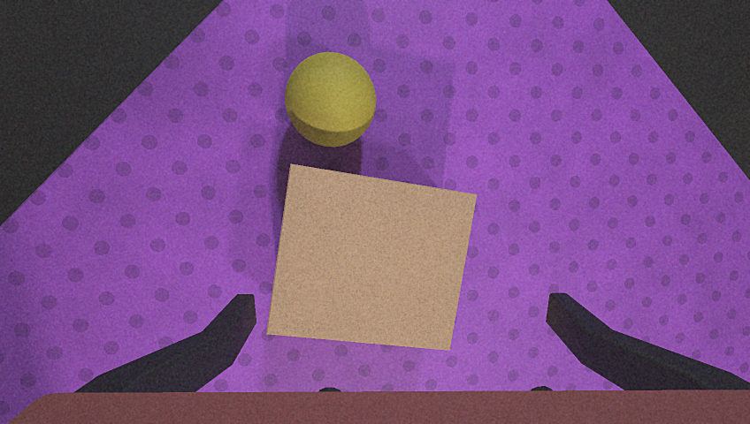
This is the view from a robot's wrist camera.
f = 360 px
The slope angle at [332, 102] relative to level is 12 deg.
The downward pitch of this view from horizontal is 80 deg.
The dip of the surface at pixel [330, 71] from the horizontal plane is 22 deg.
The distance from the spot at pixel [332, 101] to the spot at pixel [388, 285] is 13 centimeters.
